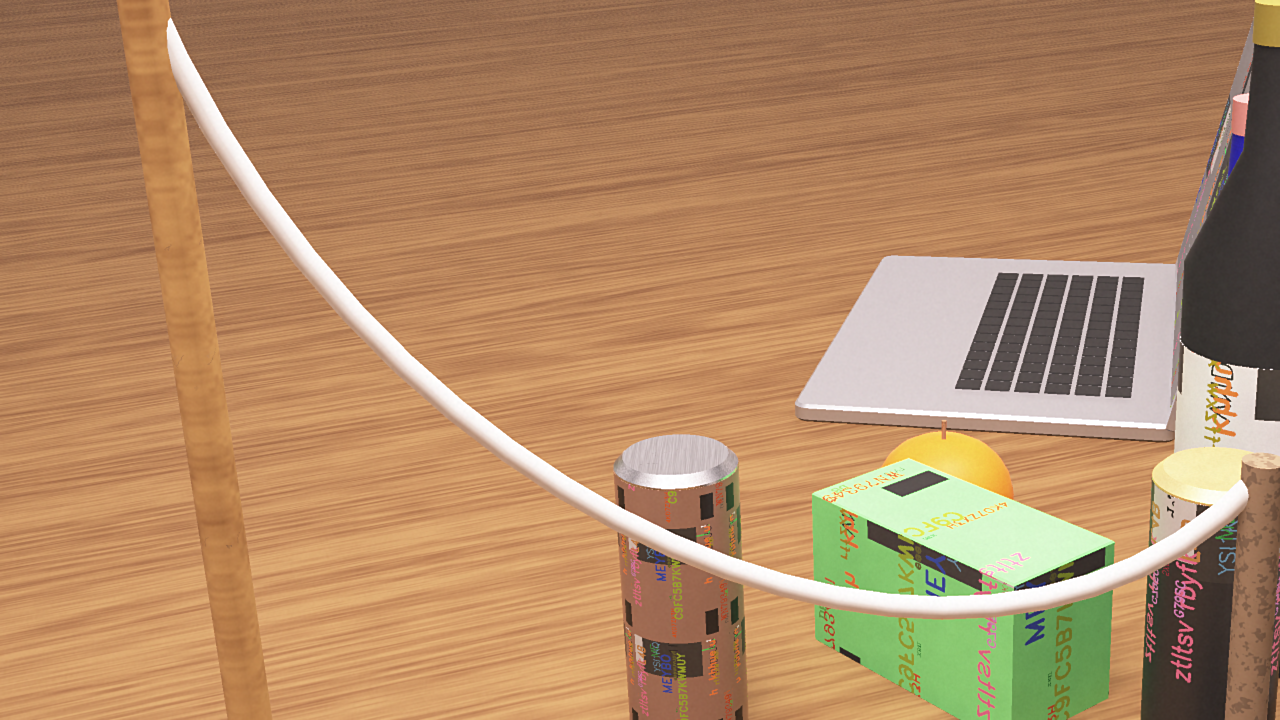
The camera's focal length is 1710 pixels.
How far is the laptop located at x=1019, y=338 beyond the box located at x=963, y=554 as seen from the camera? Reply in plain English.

46 centimeters farther.

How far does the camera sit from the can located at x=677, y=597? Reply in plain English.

Estimated at 72 centimeters.

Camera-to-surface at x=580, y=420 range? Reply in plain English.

The camera is 114 centimeters from the surface at x=580, y=420.

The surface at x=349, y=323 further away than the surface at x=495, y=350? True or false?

false

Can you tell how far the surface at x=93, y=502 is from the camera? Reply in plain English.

It's roughly 105 centimeters from the lens.

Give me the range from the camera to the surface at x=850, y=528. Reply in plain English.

Somewhere near 79 centimeters.

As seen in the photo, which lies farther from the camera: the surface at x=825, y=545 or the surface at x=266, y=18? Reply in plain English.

My answer is the surface at x=266, y=18.

